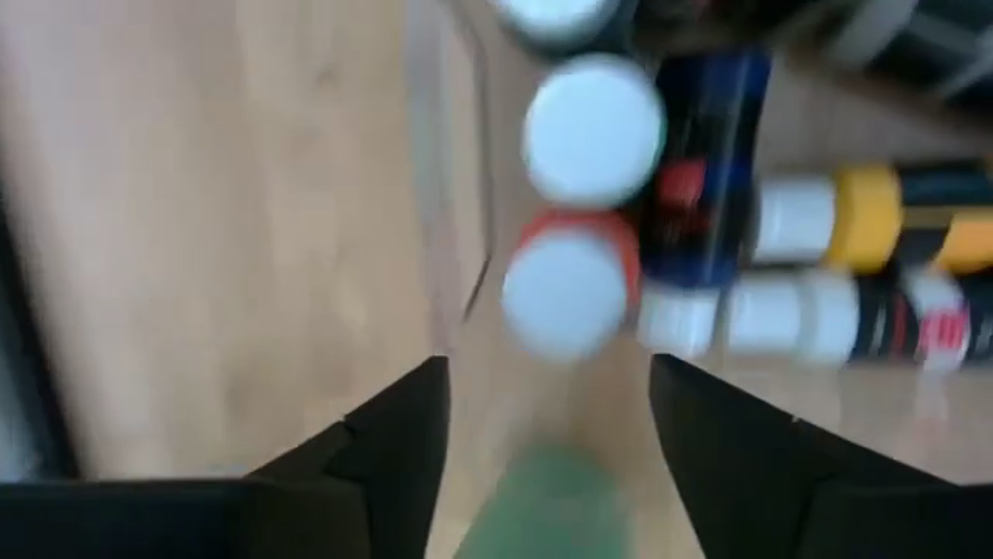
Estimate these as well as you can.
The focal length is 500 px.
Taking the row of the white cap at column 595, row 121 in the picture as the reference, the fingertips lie below it.
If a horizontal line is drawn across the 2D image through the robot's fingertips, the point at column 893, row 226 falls above it.
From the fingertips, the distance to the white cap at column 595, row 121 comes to 5.8 cm.
